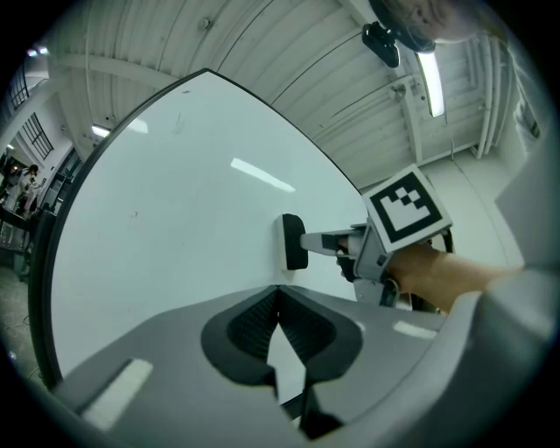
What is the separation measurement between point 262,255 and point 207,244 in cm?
9.0

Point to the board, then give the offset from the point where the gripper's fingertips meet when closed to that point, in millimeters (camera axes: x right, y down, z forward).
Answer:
[176,218], offset (-145, -60, 38)

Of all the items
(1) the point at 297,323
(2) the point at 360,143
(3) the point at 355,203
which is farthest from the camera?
(2) the point at 360,143

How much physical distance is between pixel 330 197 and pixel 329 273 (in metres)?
0.259

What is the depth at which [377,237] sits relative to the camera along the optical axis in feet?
0.357

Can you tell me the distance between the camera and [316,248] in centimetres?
18.5

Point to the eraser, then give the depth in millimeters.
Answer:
(293,241), 241 millimeters

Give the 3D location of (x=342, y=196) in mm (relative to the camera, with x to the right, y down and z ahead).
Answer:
(267, -116, 527)

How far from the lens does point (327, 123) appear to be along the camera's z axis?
1.193 metres

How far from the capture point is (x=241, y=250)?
0.198m

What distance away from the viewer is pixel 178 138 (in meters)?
0.166

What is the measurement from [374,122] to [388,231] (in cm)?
174.2

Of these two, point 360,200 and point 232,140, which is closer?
point 232,140

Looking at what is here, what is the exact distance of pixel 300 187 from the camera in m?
0.344

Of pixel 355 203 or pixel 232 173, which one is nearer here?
pixel 232 173

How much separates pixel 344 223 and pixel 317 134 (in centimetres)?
135.9

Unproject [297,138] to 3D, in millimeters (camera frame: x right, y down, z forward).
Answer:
(64, -303, 421)

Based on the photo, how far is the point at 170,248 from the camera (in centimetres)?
13.5

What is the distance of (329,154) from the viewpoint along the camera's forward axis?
1567 millimetres
